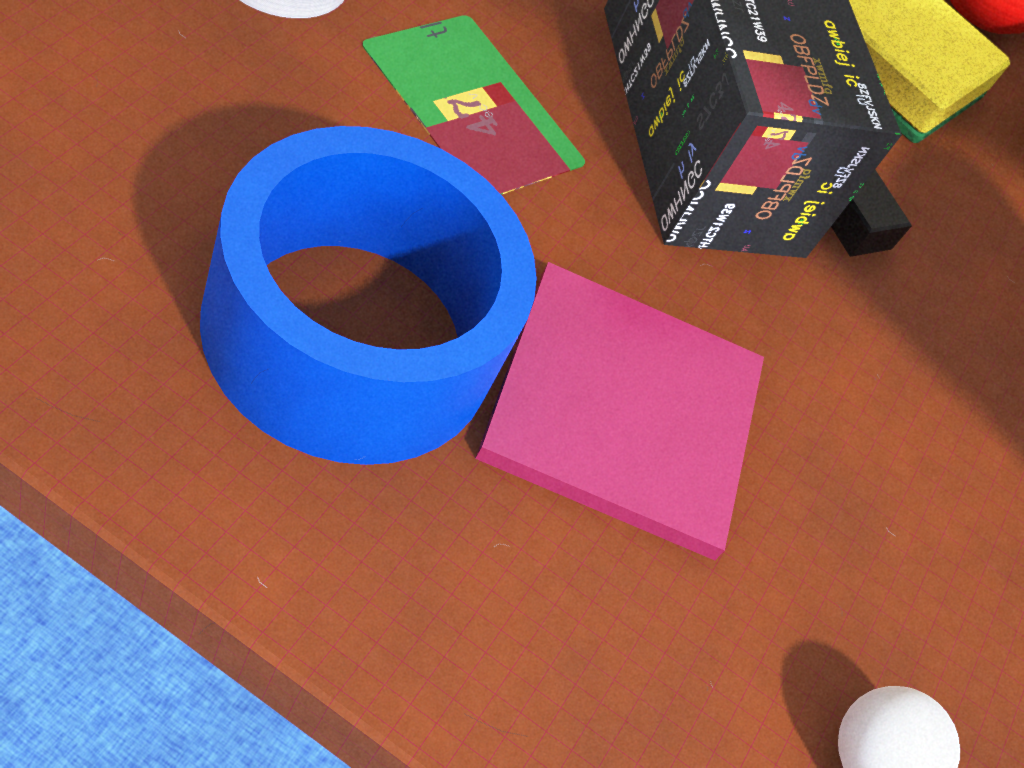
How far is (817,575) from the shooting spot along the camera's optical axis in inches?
18.06

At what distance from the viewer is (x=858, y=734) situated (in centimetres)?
40.2

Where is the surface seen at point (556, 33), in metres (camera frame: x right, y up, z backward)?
(0.019, 0.148, -0.572)

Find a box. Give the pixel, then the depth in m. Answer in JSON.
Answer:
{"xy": [751, 117], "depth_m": 0.467}

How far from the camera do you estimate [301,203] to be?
44.2 centimetres

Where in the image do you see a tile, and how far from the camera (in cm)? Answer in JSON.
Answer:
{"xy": [626, 411], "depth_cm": 46.2}

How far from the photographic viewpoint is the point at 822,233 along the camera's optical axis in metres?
0.530

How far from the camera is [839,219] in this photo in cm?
55.2

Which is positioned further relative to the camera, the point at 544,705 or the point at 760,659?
the point at 760,659

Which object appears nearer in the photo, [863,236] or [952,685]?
[952,685]

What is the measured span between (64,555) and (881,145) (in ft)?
2.681

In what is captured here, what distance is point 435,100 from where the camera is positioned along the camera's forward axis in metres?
0.526

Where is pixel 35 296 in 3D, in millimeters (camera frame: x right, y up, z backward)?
(-149, 27, -424)

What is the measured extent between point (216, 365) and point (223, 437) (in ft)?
0.076

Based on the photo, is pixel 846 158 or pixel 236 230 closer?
pixel 236 230

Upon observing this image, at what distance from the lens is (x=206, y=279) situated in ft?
1.467

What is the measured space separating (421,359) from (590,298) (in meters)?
0.107

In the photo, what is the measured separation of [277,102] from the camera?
0.501 meters

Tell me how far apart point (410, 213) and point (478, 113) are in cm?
9.0
